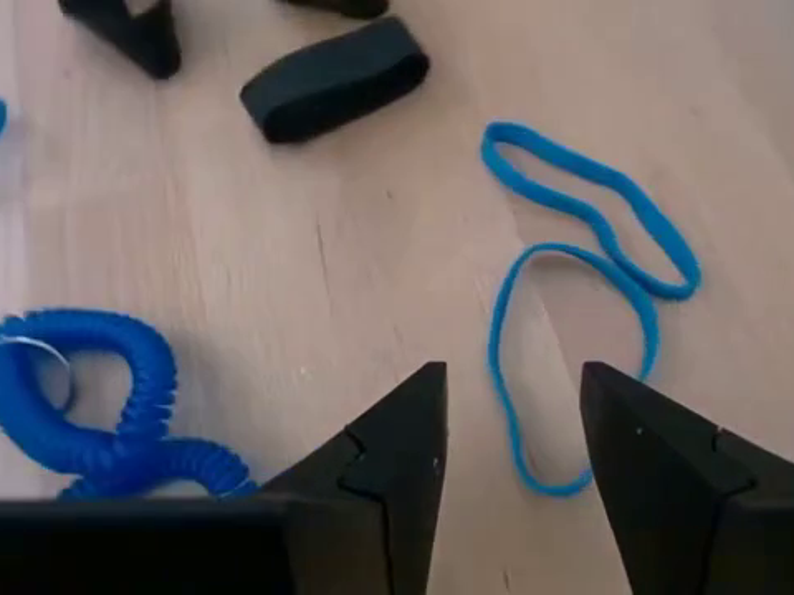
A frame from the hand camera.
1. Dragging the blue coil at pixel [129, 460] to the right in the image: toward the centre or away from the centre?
toward the centre
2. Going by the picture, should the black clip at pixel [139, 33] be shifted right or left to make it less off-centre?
right
